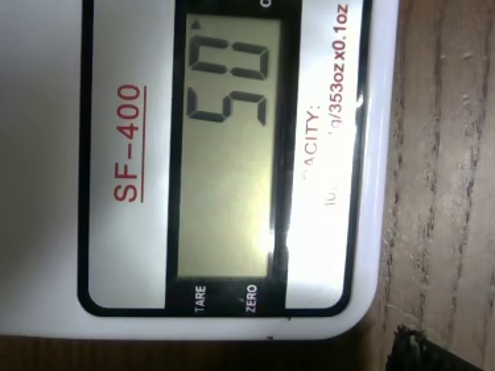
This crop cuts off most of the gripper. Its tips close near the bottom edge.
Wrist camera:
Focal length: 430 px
In the gripper's camera frame, the direction toward the display located at 226,239 is up.
In the camera picture, the vertical way to aim at the scale located at 143,193 is up.
I need to move sideways to line up with the scale located at 143,193, and the move is 0.3 in left.
The distance between the lens and the display located at 226,239 is 3.5 in.
Compared with the fingertips, the display located at 226,239 sits off to the side by 0.3 in right.
